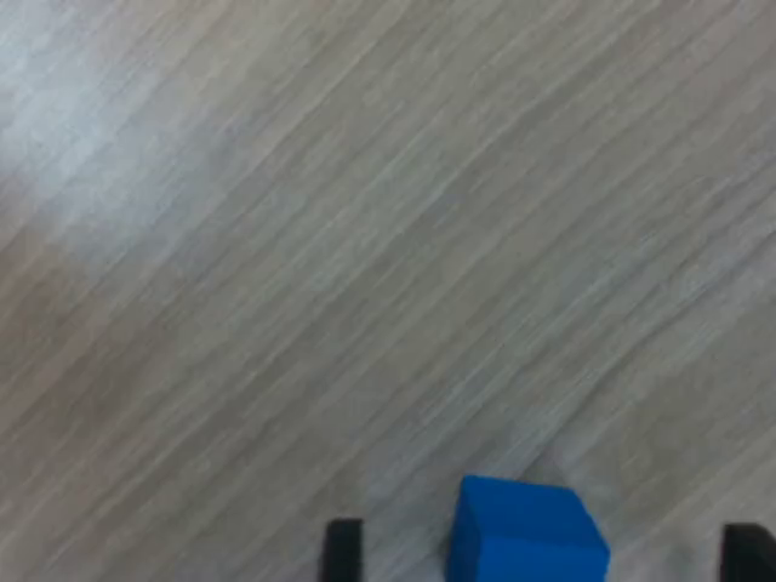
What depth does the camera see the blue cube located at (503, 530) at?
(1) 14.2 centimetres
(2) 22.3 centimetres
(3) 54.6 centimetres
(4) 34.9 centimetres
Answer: 1
